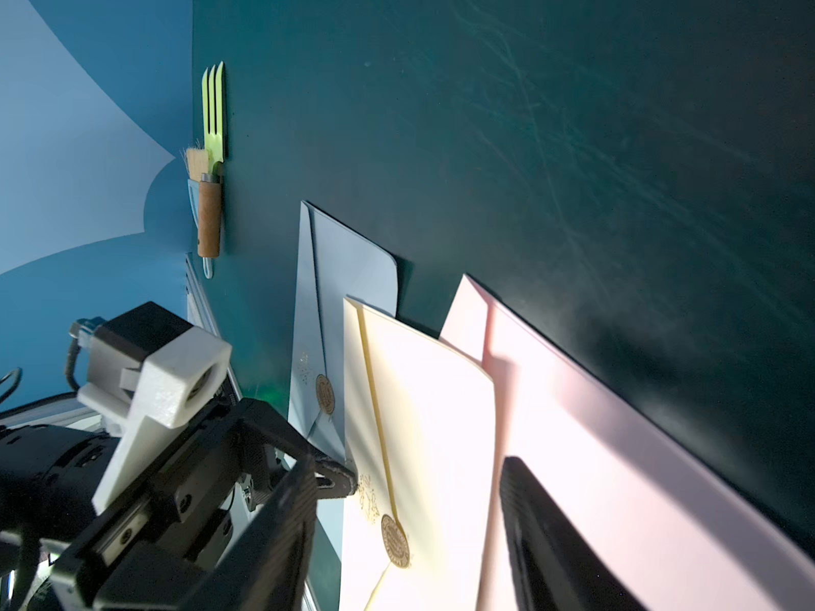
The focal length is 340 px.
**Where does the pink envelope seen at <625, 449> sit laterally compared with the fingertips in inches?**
right: 2.4

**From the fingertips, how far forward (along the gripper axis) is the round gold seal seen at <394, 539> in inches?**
1.9

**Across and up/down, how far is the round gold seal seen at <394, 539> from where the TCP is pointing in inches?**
left: 0.2; down: 4.5

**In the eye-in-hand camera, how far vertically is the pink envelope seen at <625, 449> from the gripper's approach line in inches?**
up: 0.3

